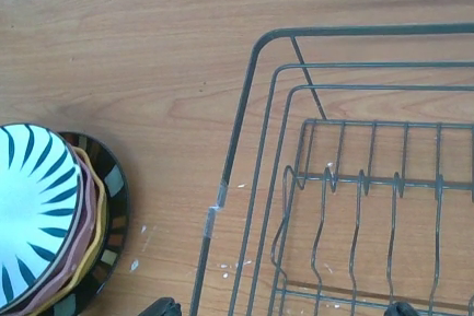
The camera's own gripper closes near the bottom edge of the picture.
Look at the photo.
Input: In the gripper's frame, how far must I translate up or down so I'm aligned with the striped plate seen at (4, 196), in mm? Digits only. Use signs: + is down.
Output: 153
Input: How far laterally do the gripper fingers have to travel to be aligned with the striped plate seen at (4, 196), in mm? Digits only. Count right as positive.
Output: -286
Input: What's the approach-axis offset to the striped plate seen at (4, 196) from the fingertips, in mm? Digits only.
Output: 299
